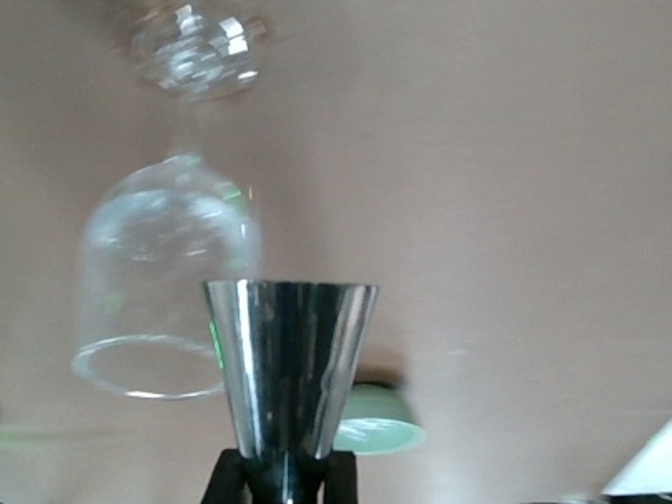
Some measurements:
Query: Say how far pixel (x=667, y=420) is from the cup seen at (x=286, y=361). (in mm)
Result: 939
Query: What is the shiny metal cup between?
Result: It is between your black gripper fingers.
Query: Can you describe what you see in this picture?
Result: I see a shiny metal cone-shaped cup held in black gripper fingers, with a clear glass dome or goblet, a faceted clear glass object and a pale green bowl-like item on a plain beige-pink surface behind it.
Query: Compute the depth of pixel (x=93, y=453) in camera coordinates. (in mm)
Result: 991
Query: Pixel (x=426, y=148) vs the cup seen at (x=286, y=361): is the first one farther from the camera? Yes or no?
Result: yes
